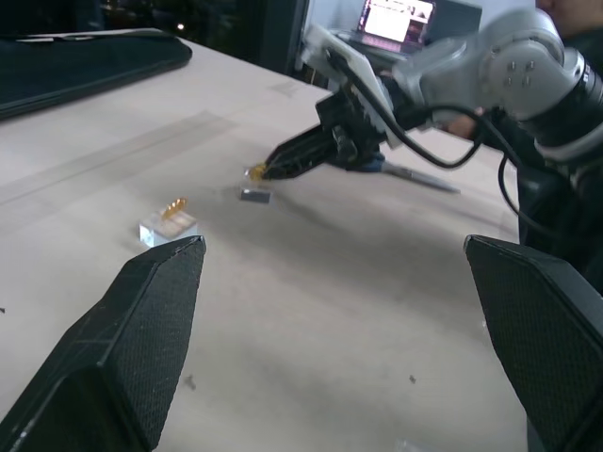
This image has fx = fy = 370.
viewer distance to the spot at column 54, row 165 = 30 centimeters
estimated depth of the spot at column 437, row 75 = 27 centimeters
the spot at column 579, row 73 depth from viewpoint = 25 centimeters
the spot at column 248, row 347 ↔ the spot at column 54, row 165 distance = 23 centimeters
